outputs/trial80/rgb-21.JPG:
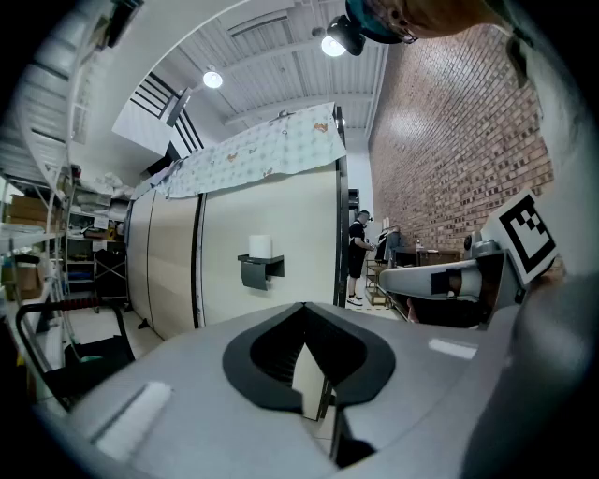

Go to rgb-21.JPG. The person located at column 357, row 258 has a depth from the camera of 248 centimeters.
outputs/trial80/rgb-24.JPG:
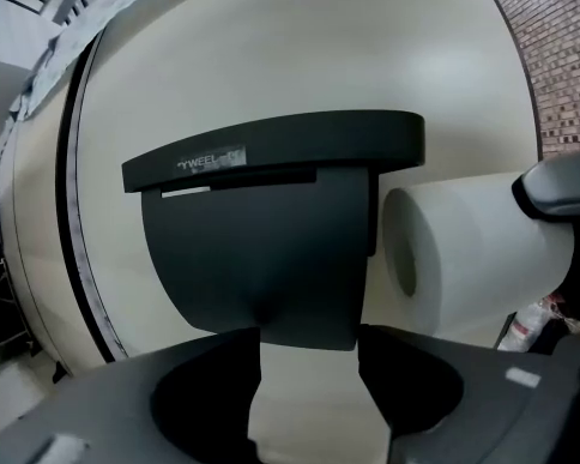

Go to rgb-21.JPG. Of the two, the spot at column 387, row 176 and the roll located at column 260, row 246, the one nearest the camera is the roll located at column 260, row 246.
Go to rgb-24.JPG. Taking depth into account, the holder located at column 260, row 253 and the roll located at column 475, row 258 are 10 centimeters apart.
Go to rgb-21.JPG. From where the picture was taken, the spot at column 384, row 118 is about 303 centimeters away.
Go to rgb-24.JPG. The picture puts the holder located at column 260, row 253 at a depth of 8 centimeters.
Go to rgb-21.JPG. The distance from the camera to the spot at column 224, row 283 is 74 centimeters.
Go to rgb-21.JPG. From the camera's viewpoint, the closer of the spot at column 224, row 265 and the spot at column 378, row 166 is the spot at column 224, row 265.
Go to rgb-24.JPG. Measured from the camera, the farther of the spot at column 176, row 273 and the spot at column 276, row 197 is the spot at column 176, row 273.
